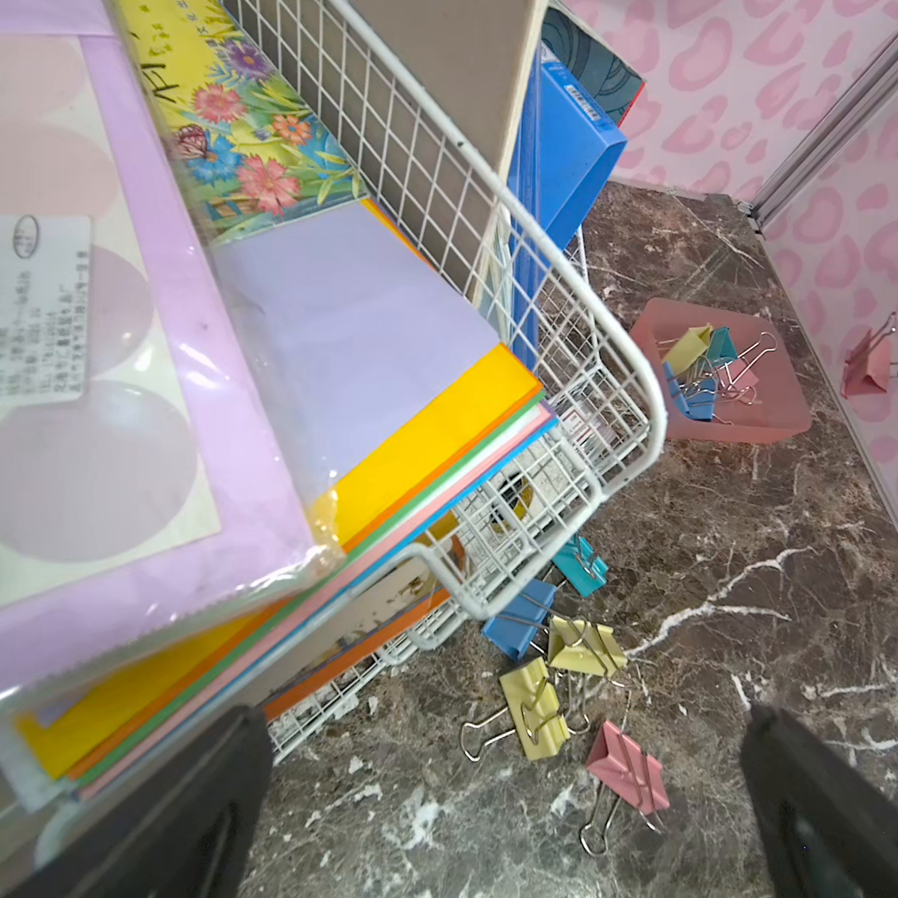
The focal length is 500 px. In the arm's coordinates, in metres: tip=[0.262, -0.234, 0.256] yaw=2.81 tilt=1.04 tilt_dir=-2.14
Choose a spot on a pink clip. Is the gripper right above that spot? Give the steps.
Pink clip: at (629, 771)
Where the gripper would land: (349, 750)
Gap right in the picture: about 0.173 m
Gap up in the picture: about -0.010 m
Picture right, in the arm's axes = (cos(yaw), sin(yaw)) = (cos(2.81), sin(2.81)) = (-0.946, 0.326)
Picture up, in the arm's axes = (-sin(yaw), cos(yaw)) = (-0.326, -0.946)
Move = gap right * picture right + gap up * picture up = 0.173 * (-0.946, 0.326) + (-0.010) * (-0.326, -0.946) = (-0.160, 0.066) m
New position = tip + move = (0.262, -0.234) + (-0.160, 0.066) = (0.102, -0.168) m
Distance to move = sqrt((-0.160)^2 + 0.066^2) = 0.173 m
Lined up (within 0.02 m)? 0.173 >= 0.02, so no
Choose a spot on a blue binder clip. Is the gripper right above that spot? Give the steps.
Blue binder clip: at (509, 631)
Where the gripper would land: (349, 750)
Gap right in the picture: about 0.093 m
Gap up in the picture: about 0.067 m
Picture right, in the arm's axes = (cos(yaw), sin(yaw)) = (cos(2.81), sin(2.81)) = (-0.946, 0.326)
Picture up, in the arm's axes = (-sin(yaw), cos(yaw)) = (-0.326, -0.946)
Move = gap right * picture right + gap up * picture up = 0.093 * (-0.946, 0.326) + 0.067 * (-0.326, -0.946) = (-0.110, -0.033) m
New position = tip + move = (0.262, -0.234) + (-0.110, -0.033) = (0.152, -0.267) m
Distance to move = sqrt((-0.110)^2 + (-0.033)^2) = 0.115 m
Lined up (within 0.02 m)? 0.115 >= 0.02, so no
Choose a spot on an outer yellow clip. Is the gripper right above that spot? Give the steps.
Outer yellow clip: at (534, 706)
Where the gripper would land: (349, 750)
Gap right in the picture: about 0.104 m
Gap up in the picture: about 0.023 m
Picture right, in the arm's axes = (cos(yaw), sin(yaw)) = (cos(2.81), sin(2.81)) = (-0.946, 0.326)
Picture up, in the arm's axes = (-sin(yaw), cos(yaw)) = (-0.326, -0.946)
Move = gap right * picture right + gap up * picture up = 0.104 * (-0.946, 0.326) + 0.023 * (-0.326, -0.946) = (-0.106, 0.012) m
New position = tip + move = (0.262, -0.234) + (-0.106, 0.012) = (0.156, -0.222) m
Distance to move = sqrt((-0.106)^2 + 0.012^2) = 0.107 m
Lined up (within 0.02 m)? 0.107 >= 0.02, so no
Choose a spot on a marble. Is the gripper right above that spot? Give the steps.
Marble: at (764, 596)
Where the gripper would land: (349, 750)
Gap right in the picture: about 0.344 m
Gap up in the picture: about 0.114 m
Picture right, in the arm's axes = (cos(yaw), sin(yaw)) = (cos(2.81), sin(2.81)) = (-0.946, 0.326)
Picture up, in the arm's axes = (-sin(yaw), cos(yaw)) = (-0.326, -0.946)
Move = gap right * picture right + gap up * picture up = 0.344 * (-0.946, 0.326) + 0.114 * (-0.326, -0.946) = (-0.363, 0.004) m
New position = tip + move = (0.262, -0.234) + (-0.363, 0.004) = (-0.101, -0.230) m
Distance to move = sqrt((-0.363)^2 + 0.004^2) = 0.363 m
Lined up (within 0.02 m)? 0.363 >= 0.02, so no
